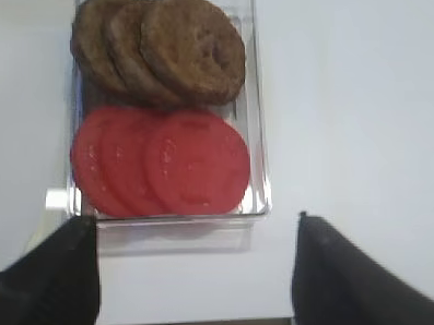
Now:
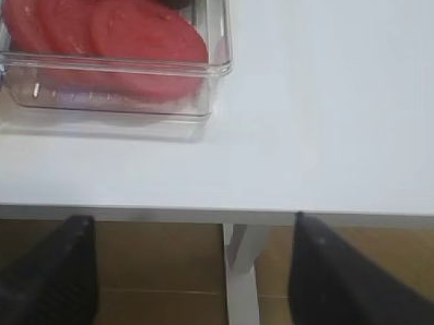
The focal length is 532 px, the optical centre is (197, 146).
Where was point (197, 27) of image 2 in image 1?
[237, 123]
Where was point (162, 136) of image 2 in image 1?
[215, 247]
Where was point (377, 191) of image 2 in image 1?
hidden
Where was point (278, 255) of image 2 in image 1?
hidden
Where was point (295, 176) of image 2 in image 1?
hidden
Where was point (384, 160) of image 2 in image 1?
[411, 254]
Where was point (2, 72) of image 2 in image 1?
hidden
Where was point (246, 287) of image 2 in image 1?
hidden
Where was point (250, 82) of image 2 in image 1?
[290, 177]
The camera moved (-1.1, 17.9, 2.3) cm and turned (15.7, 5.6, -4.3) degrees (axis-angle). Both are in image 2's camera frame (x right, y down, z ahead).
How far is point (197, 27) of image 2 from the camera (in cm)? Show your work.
Match in image 1: (237, 123)
Lens distortion: small
With the camera's turn undone = (237, 123) rotated by (-15.7, -5.6, 4.3) degrees = (181, 272)
Parallax in y = 272 - 27 = 245 px
Pixels from centre = 272 - 146 = 126 px
Depth = (focal length × move down - pixels from centre × move ahead) / parallax = (532 × 17.9 - 126 × 2.3) / 245 = (9522.8 - 289.8) / 245 = 9233 / 245 = 37.7 cm
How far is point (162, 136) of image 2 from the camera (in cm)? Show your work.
Match in image 1: (215, 247)
Lens distortion: small
With the camera's turn undone = (215, 247) rotated by (-15.7, -5.6, 4.3) degrees = (148, 410)
Parallax in y = 410 - 136 = 274 px
Pixels from centre = 410 - 146 = 264 px
Depth = (focal length × move down - pixels from centre × move ahead) / parallax = (532 × 17.9 - 264 × 2.3) / 274 = (9522.8 - 607.2) / 274 = 8915.6 / 274 = 32.5 cm
